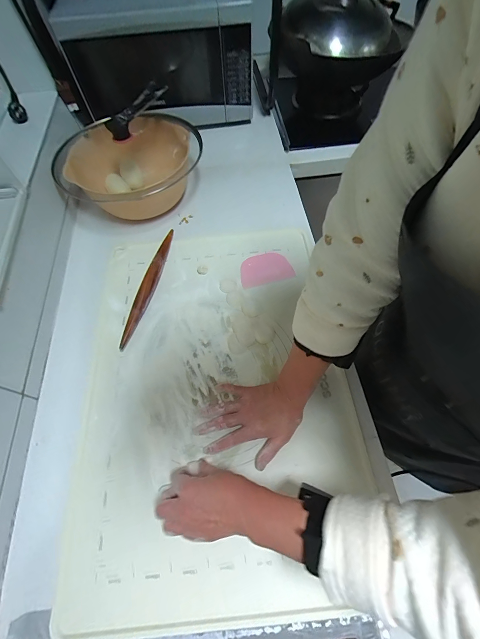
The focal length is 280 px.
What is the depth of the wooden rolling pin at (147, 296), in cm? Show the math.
Edges: (172, 229), (120, 351)
Actual size ≈ 26.9 cm
Apparent size = √((172 - 120)² + (351 - 229)²) = 133 px
Depth = focal length × actual size / apparent size = 280 × 26.9 / 133 = 56.6 cm
